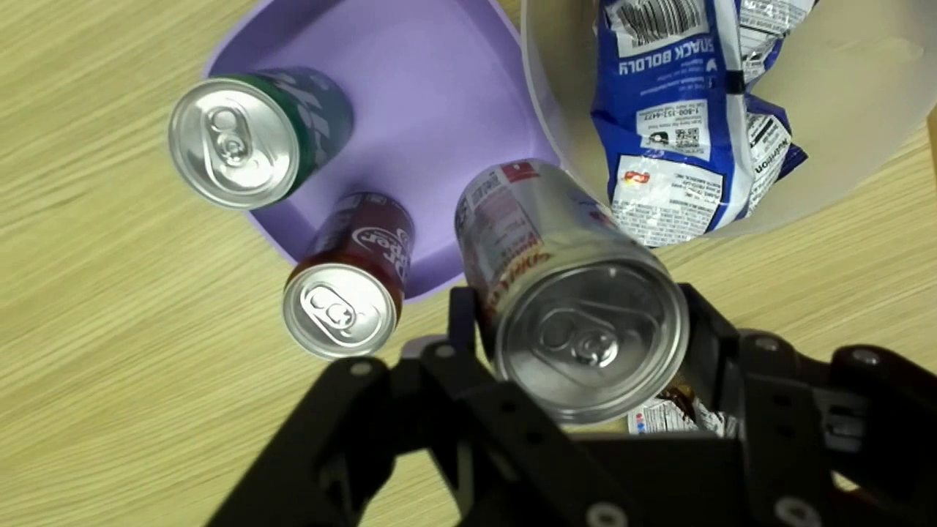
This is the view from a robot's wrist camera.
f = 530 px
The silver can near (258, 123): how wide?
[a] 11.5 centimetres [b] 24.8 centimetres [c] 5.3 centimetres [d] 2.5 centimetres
[c] 5.3 centimetres
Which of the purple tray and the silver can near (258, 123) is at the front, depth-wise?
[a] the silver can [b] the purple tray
[a] the silver can
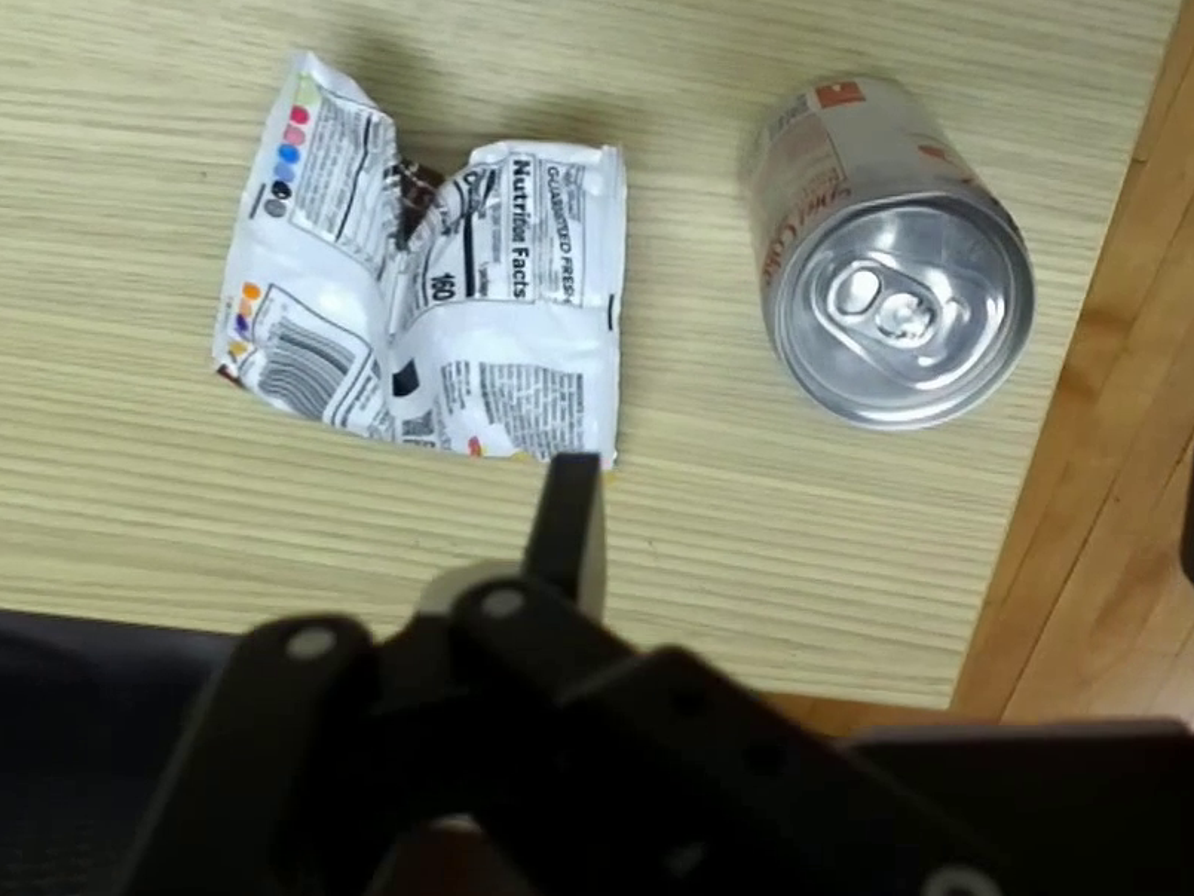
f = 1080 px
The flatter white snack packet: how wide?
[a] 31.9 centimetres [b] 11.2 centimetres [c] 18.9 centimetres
[b] 11.2 centimetres
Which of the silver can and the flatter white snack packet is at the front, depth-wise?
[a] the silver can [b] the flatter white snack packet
[a] the silver can
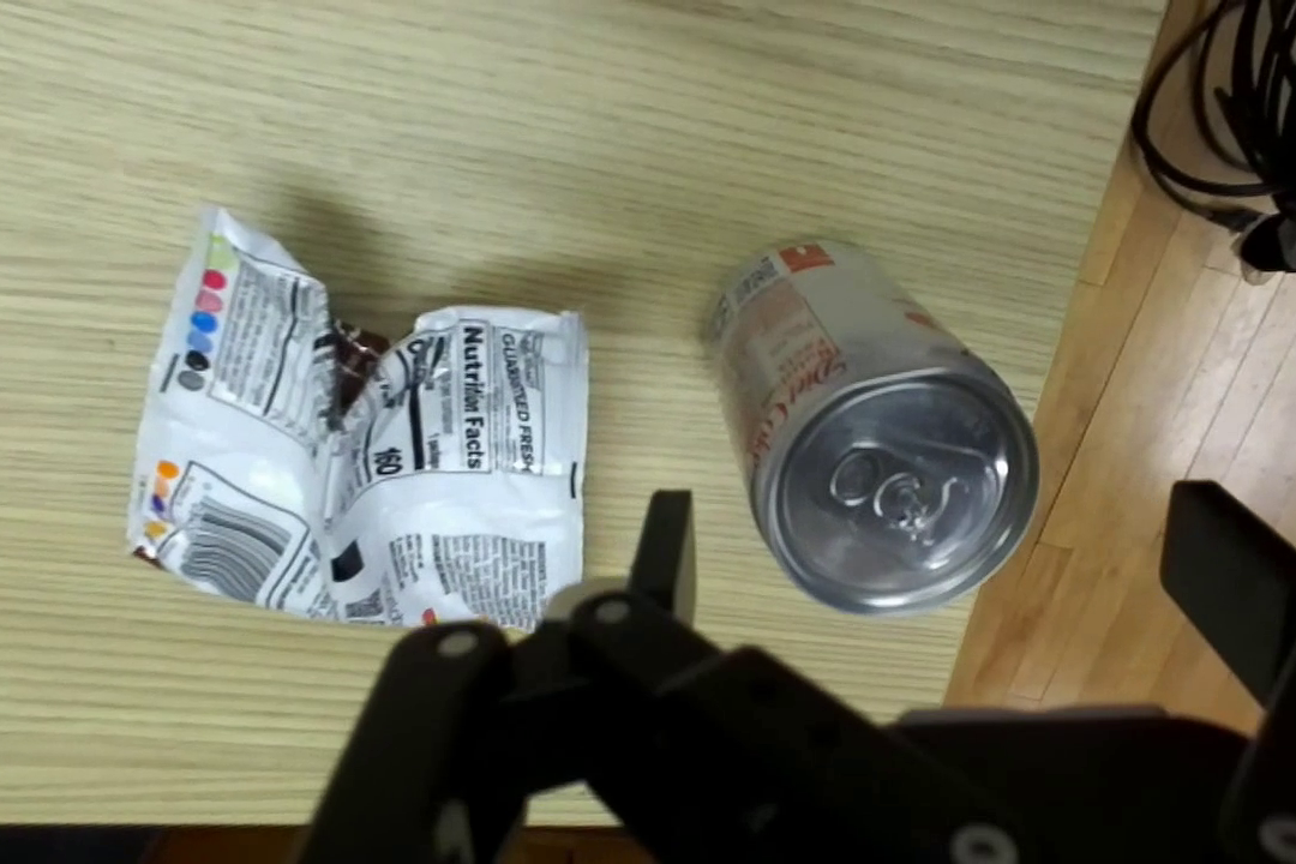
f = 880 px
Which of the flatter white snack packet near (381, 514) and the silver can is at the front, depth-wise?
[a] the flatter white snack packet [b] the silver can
[b] the silver can
